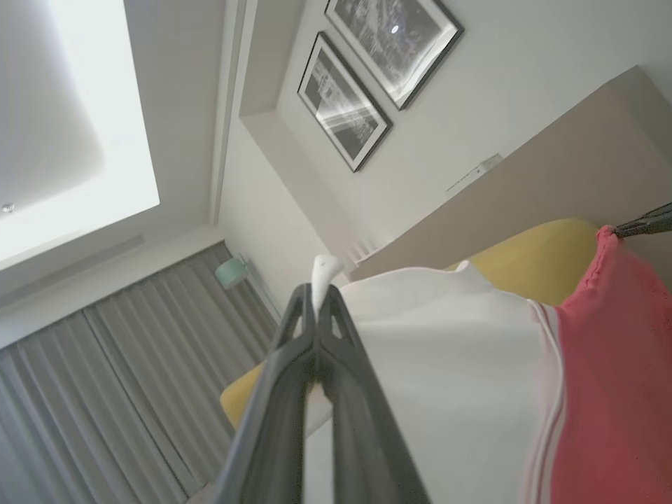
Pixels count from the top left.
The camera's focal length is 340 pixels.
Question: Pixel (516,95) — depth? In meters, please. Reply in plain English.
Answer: The estimated depth of pixel (516,95) from the camera is 1.22 m.

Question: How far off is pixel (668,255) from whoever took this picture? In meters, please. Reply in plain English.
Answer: The camera sees pixel (668,255) at a depth of 0.84 m.

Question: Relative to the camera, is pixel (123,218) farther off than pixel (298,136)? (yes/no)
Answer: yes

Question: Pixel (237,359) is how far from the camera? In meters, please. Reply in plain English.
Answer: Pixel (237,359) is at a depth of 3.41 m.

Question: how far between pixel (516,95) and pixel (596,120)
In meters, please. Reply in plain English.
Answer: Measured point to point, pixel (516,95) and pixel (596,120) are 0.43 m apart.

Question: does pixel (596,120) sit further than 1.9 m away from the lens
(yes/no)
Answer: no

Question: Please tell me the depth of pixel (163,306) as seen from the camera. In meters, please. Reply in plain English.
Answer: The camera depth at pixel (163,306) is 3.34 m.

